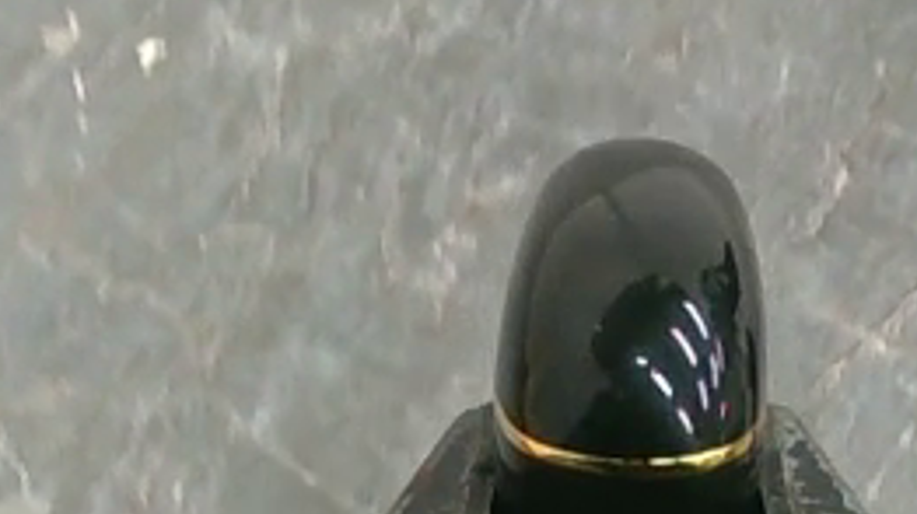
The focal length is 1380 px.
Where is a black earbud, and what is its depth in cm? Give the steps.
Position in the image: (628, 368)
Edge pixels: (495, 421), (761, 421)
Size in pixels = 761 - 495 = 266 px
Actual size ~ 2.3 cm
Distance from the camera = focal length * actual size / size in pixels = 1380 * 2.3 / 266 = 11.9 cm
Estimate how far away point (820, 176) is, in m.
0.450
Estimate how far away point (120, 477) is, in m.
0.331
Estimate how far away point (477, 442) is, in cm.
13.4
